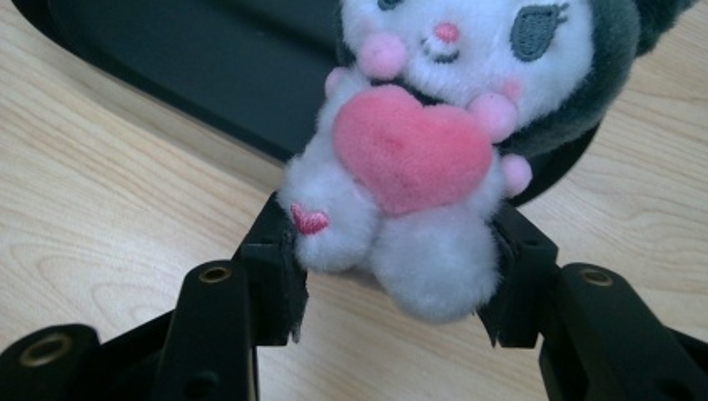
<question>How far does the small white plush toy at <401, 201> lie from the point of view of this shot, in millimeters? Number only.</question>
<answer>58</answer>
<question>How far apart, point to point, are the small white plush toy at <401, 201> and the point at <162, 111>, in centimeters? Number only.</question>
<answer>17.0</answer>
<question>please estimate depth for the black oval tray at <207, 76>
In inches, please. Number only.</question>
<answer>7.3</answer>
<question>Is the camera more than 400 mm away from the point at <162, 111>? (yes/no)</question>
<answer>no</answer>
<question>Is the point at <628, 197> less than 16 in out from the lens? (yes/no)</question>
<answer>yes</answer>
